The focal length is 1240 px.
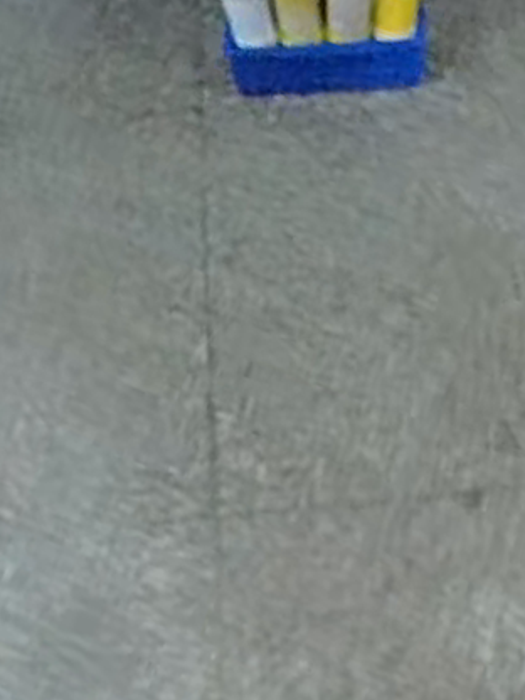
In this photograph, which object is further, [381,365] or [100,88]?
[100,88]

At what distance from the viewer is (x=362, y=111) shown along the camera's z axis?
63.11 inches

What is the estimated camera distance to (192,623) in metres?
1.346

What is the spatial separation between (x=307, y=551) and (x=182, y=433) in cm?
19.5

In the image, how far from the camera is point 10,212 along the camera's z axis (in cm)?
156.4

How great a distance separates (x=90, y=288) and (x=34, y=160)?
0.188 meters

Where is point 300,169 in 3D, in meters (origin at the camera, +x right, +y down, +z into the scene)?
(0.048, -0.232, 1.585)

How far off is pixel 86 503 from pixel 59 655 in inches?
6.28

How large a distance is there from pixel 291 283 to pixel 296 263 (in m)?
0.028

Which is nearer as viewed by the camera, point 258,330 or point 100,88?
point 258,330

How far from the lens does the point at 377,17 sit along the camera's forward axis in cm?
150.7

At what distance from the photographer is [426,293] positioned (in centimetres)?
150.8

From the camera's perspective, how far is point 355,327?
58.38 inches

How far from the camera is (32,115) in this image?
1626 millimetres

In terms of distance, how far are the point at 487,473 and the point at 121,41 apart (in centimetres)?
77.7

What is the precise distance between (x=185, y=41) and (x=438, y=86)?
346 millimetres

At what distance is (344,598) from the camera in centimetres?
133.9

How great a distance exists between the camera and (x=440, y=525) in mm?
1362

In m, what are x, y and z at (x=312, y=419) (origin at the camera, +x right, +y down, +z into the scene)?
(0.056, 0.076, 1.419)

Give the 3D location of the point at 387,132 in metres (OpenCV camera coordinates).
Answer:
(0.163, -0.283, 1.593)
